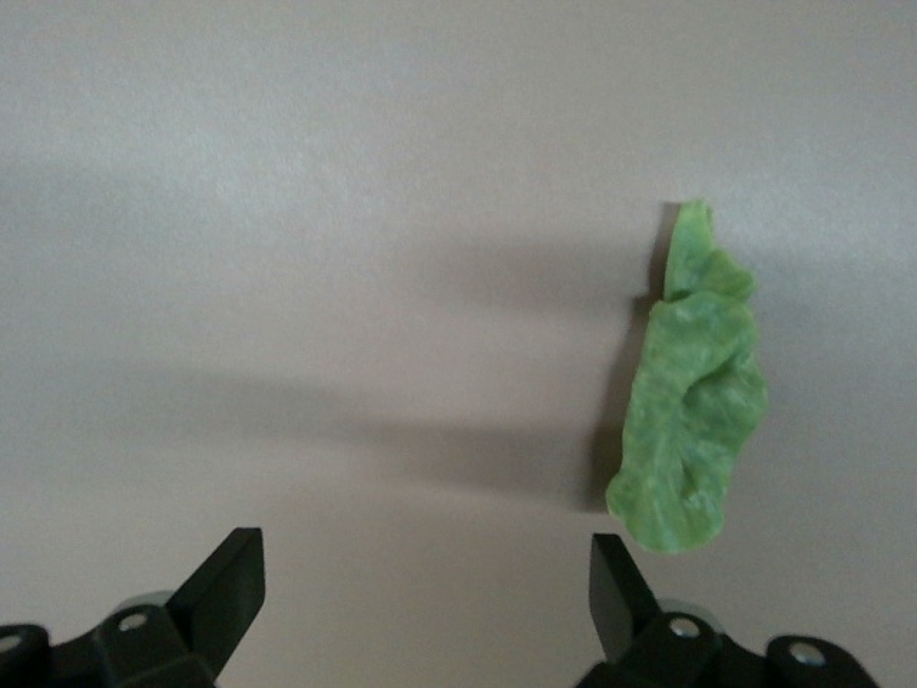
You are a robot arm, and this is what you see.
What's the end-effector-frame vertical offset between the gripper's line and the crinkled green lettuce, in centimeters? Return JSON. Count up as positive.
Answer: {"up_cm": 3.4}
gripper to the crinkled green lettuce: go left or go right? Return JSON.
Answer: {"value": "right"}
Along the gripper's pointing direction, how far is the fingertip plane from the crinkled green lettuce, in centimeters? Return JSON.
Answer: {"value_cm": 9.0}
